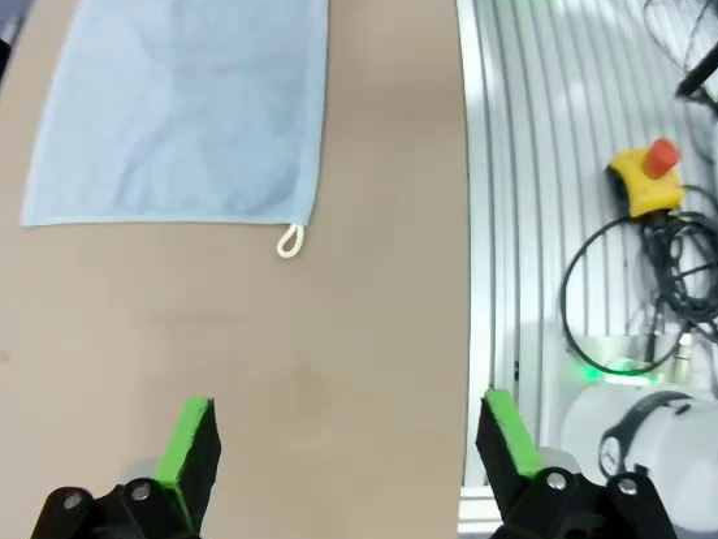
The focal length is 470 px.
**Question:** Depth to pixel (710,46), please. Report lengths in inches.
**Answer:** Approx. 22.9 in.

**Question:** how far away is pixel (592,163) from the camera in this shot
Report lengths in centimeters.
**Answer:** Approx. 55.5 cm.

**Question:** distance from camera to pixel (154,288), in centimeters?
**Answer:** Approx. 41.9 cm.

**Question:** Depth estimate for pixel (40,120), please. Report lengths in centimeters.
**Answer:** Approx. 46.0 cm.

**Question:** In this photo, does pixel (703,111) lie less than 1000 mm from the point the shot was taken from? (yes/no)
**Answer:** Yes.

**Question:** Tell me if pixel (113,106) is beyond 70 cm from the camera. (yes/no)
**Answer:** No.

